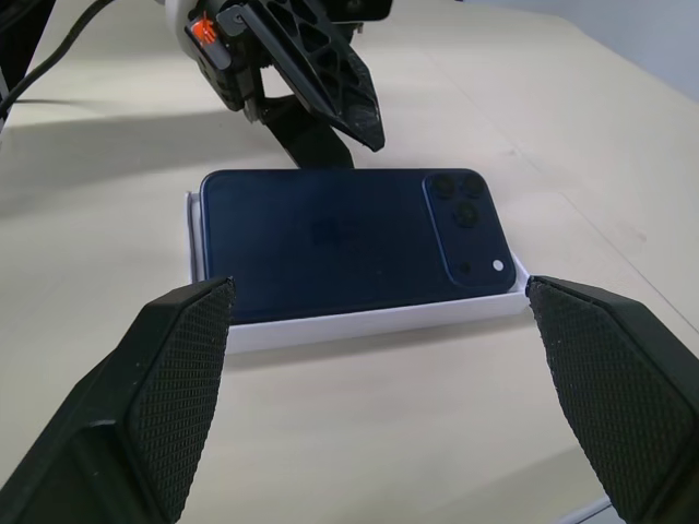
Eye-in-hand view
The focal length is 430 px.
Query: Estimate the camera's range to the spot at pixel (511, 474). I need it in metres.
Result: 0.163 m.
Query: depth of the spot at pixel (162, 476)
I need it in metres.
Result: 0.063 m.
Query: depth check: the spot at pixel (116, 396) vs the spot at pixel (502, 240), which is farther
Result: The spot at pixel (502, 240).
Query: Please determine how far apart the spot at pixel (49, 106) and the spot at pixel (281, 356) are. I need it in metres.
Result: 0.264 m.
